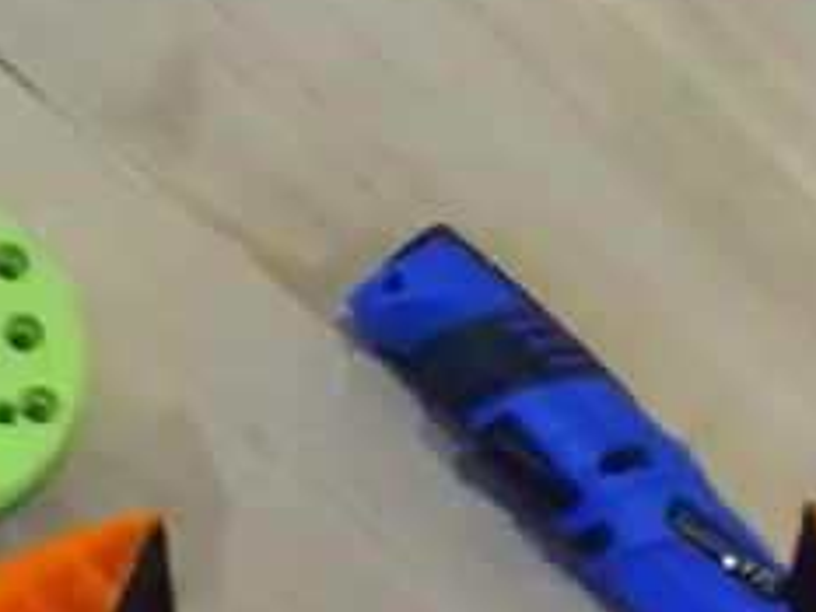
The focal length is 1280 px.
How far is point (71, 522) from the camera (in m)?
0.34
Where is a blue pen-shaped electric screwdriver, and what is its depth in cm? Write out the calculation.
Pixel: (597, 480)
Edge pixels: (557, 547), (669, 437)
Size in pixels = √((669 - 557)² + (547 - 437)²) = 157 px
Real size ≈ 4.7 cm
Depth = focal length · real size / size in pixels = 1280 · 4.7 / 157 = 38.3 cm
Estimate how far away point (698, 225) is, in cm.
46.9
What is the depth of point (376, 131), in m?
0.41
